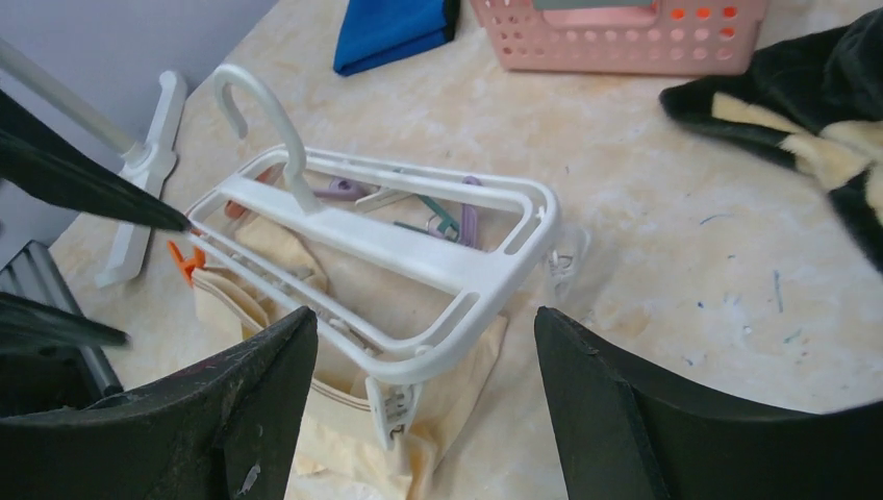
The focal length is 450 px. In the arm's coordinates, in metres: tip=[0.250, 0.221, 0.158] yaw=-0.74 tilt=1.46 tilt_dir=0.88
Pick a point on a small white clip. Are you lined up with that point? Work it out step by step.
Small white clip: pixel (394, 410)
Spot straight below the gripper: (528, 415)
Gap right in the picture ≈ -0.053 m
Gap up in the picture ≈ -0.008 m
Picture right, in the arm's axes = (cos(yaw), sin(yaw)) = (cos(-0.74), sin(-0.74)) = (0.738, -0.674)
Picture up, in the arm's axes = (-sin(yaw), cos(yaw)) = (0.674, 0.738)
Move = gap right * picture right + gap up * picture up = -0.053 * (0.738, -0.674) + (-0.008) * (0.674, 0.738) = (-0.045, 0.030) m
Goal = tip + move = (0.250, 0.221) + (-0.045, 0.030) = (0.205, 0.251) m
Distance to move = sqrt((-0.045)^2 + 0.030^2) = 0.054 m
Lined up (within 0.02 m)? 0.054 >= 0.02, so no
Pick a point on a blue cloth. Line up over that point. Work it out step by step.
Blue cloth: pixel (394, 28)
Spot straight below the gripper: (528, 415)
Gap right in the picture ≈ -0.094 m
Gap up in the picture ≈ 0.399 m
Picture right, in the arm's axes = (cos(yaw), sin(yaw)) = (cos(-0.74), sin(-0.74)) = (0.738, -0.674)
Picture up, in the arm's axes = (-sin(yaw), cos(yaw)) = (0.674, 0.738)
Move = gap right * picture right + gap up * picture up = -0.094 * (0.738, -0.674) + 0.399 * (0.674, 0.738) = (0.200, 0.358) m
Goal = tip + move = (0.250, 0.221) + (0.200, 0.358) = (0.450, 0.579) m
Distance to move = sqrt(0.200^2 + 0.358^2) = 0.410 m
Lined up before the move (within 0.02 m)? 0.410 >= 0.02, so no
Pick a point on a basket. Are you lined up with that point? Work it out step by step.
Basket: pixel (676, 36)
Spot straight below the gripper: (528, 415)
Gap right in the picture ≈ 0.138 m
Gap up in the picture ≈ 0.225 m
Picture right, in the arm's axes = (cos(yaw), sin(yaw)) = (cos(-0.74), sin(-0.74)) = (0.738, -0.674)
Picture up, in the arm's axes = (-sin(yaw), cos(yaw)) = (0.674, 0.738)
Move = gap right * picture right + gap up * picture up = 0.138 * (0.738, -0.674) + 0.225 * (0.674, 0.738) = (0.253, 0.073) m
Goal = tip + move = (0.250, 0.221) + (0.253, 0.073) = (0.503, 0.294) m
Distance to move = sqrt(0.253^2 + 0.073^2) = 0.263 m
Lined up (within 0.02 m)? 0.263 >= 0.02, so no
